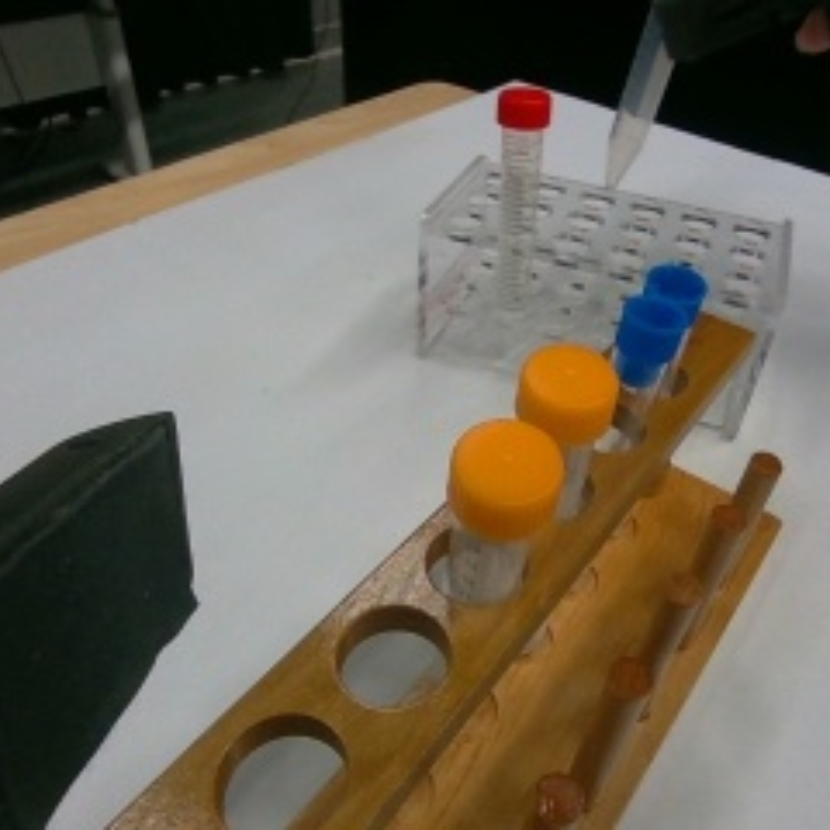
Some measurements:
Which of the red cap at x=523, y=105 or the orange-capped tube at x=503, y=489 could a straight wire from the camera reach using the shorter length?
the orange-capped tube
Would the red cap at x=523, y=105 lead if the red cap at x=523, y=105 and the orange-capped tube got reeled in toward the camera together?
no
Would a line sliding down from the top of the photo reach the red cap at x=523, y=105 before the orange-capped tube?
yes
